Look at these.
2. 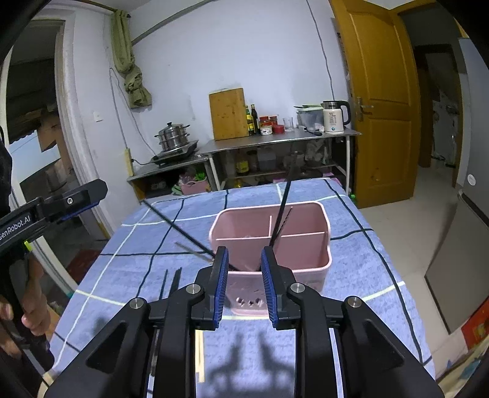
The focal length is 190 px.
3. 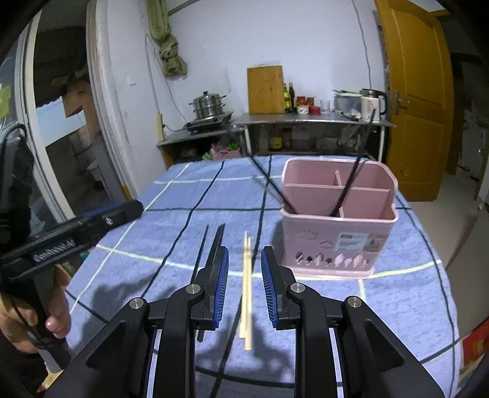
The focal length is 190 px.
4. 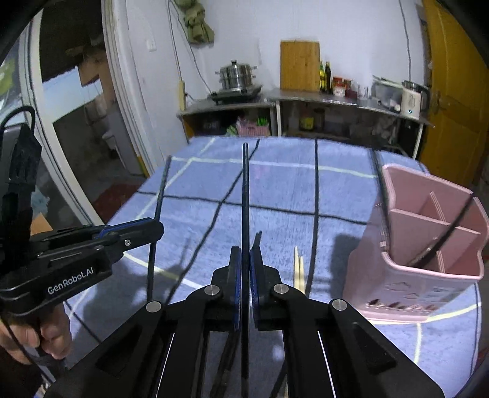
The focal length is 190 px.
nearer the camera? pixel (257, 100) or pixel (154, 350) pixel (154, 350)
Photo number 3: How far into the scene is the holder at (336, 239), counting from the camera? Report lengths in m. approx. 0.20 metres
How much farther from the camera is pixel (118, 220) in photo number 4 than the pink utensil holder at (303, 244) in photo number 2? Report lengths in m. 0.11 metres
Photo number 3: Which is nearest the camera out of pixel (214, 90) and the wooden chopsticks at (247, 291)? the wooden chopsticks at (247, 291)
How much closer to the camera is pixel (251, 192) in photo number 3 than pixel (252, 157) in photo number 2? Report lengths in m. 1.12 metres
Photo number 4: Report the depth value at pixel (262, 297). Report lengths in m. approx. 0.08 metres
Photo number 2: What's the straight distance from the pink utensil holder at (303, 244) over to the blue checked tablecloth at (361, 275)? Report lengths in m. approx. 0.15 metres
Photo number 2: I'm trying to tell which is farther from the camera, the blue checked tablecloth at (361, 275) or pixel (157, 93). pixel (157, 93)
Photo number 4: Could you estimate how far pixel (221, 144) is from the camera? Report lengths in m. approx. 0.54 metres
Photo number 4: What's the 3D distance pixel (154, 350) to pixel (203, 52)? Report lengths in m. approx. 1.88 metres
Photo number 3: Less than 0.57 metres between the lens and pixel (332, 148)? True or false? false
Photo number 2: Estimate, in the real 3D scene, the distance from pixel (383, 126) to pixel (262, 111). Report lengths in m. approx. 1.05 metres
